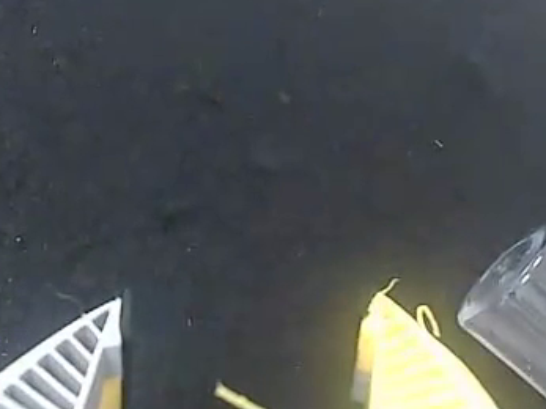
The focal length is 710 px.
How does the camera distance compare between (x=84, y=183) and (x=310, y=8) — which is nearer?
(x=84, y=183)

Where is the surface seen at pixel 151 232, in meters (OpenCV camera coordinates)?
(-0.038, 0.009, 0.219)

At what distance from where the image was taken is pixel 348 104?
0.281 metres

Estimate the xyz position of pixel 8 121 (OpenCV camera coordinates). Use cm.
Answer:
(-8.3, -2.6, 21.9)

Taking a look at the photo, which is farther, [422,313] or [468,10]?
[468,10]

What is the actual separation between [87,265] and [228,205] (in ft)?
0.170

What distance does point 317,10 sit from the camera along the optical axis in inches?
11.99

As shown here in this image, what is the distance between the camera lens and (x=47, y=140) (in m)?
0.221

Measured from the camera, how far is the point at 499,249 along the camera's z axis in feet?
0.880

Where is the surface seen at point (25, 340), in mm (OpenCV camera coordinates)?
(-68, 37, 191)

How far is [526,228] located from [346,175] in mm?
73

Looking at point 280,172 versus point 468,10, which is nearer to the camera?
point 280,172

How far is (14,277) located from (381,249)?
12.3 cm

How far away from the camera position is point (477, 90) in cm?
31.3

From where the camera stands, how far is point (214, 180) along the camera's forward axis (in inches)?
9.35

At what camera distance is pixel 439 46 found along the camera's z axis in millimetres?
321

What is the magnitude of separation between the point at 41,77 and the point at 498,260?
16.9 centimetres

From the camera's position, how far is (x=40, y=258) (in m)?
0.203

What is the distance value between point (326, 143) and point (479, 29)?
11.9 cm

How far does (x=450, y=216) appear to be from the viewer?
0.269 metres
